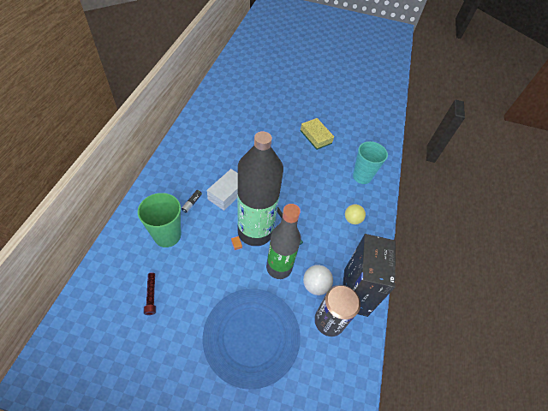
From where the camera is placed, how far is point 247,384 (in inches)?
26.15

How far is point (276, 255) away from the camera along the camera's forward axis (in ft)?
2.36

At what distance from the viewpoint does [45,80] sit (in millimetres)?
1423

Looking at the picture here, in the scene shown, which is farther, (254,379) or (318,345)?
(318,345)

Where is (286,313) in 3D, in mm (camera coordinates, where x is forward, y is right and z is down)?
(748, 26, 226)

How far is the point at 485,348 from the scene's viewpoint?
5.285 ft

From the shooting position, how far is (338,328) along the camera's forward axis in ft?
2.26

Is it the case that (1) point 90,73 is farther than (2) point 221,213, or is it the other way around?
(1) point 90,73

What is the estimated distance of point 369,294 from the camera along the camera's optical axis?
2.233 ft

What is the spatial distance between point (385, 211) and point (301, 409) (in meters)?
0.52

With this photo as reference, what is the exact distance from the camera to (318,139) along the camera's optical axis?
1.03 meters

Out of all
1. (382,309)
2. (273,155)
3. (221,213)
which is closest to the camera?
(273,155)

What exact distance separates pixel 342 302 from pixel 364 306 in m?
0.10

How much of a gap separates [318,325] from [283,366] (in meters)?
0.10

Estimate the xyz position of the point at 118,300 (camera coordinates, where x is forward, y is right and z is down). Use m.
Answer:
(0.747, -0.324, 0.199)

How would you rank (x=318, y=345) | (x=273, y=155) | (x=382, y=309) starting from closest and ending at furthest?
(x=273, y=155), (x=318, y=345), (x=382, y=309)

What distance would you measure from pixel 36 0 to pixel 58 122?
47.0 cm

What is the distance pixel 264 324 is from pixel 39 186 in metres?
1.32

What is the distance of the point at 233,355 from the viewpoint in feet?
2.30

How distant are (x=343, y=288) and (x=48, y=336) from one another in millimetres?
579

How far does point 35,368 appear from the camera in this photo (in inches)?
26.07

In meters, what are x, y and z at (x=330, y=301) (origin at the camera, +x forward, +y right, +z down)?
(0.657, 0.103, 0.177)
